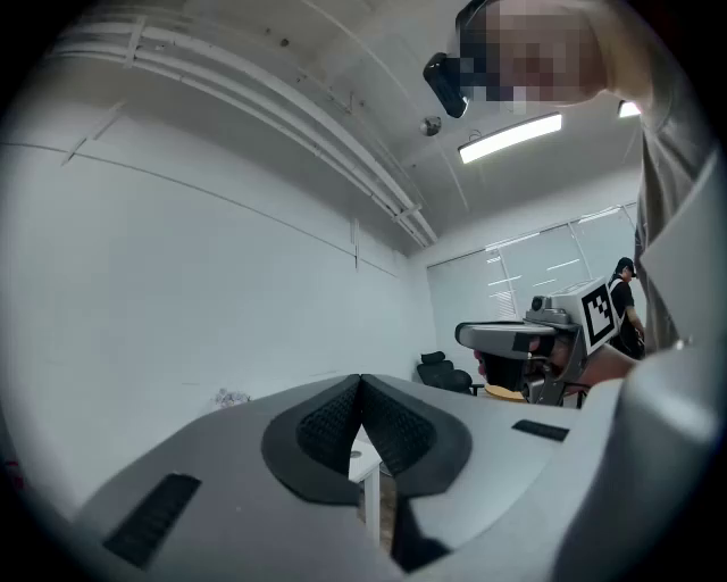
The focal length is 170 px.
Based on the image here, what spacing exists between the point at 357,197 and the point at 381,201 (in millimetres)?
547

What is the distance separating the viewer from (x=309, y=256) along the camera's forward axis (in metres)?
1.272

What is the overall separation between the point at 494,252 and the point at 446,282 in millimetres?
782

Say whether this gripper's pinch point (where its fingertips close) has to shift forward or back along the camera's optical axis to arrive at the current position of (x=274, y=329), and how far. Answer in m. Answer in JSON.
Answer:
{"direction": "forward", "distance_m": 0.823}

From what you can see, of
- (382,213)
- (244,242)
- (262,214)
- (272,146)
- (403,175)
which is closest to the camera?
(244,242)

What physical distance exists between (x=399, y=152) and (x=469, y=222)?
56.80 inches

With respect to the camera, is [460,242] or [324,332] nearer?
[324,332]

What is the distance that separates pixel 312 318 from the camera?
1.160 meters

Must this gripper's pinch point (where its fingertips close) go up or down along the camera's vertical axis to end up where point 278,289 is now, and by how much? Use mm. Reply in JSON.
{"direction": "up", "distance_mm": 61}

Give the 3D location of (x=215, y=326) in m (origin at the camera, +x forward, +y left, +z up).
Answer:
(0.687, 0.728, -0.180)

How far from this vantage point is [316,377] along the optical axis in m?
1.044

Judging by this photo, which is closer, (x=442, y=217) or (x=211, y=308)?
(x=211, y=308)

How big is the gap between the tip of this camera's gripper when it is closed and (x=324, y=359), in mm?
1146

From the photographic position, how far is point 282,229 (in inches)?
44.58

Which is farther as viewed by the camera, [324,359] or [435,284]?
[435,284]

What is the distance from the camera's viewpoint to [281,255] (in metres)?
1.084

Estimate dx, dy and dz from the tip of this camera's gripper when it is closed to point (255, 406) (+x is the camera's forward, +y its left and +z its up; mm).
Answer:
(-45, 59, -2)

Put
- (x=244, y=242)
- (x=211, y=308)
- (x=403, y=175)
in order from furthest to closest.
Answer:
(x=403, y=175) → (x=244, y=242) → (x=211, y=308)

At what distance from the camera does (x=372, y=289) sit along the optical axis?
1786 mm

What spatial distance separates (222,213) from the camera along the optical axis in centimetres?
80.6

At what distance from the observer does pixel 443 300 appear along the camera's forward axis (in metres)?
2.288

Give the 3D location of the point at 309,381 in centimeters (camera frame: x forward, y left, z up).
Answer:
(100.0, 33.8, -58.3)

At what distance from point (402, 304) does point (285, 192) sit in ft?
5.980

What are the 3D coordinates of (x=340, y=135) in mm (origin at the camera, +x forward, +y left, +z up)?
(1026, 166, 1165)

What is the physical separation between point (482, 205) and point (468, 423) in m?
3.085

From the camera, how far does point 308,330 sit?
3.638 feet

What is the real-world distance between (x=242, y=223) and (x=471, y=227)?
2756 millimetres
